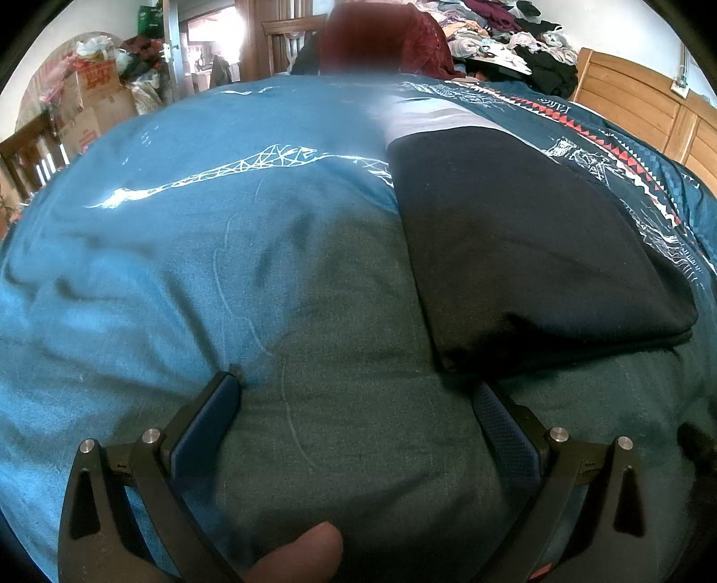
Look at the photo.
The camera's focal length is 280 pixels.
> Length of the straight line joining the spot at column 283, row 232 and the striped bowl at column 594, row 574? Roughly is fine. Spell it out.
not found
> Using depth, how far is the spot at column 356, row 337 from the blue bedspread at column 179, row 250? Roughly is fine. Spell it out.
twelve centimetres
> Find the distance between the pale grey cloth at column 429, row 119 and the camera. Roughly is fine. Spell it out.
twenty-four centimetres
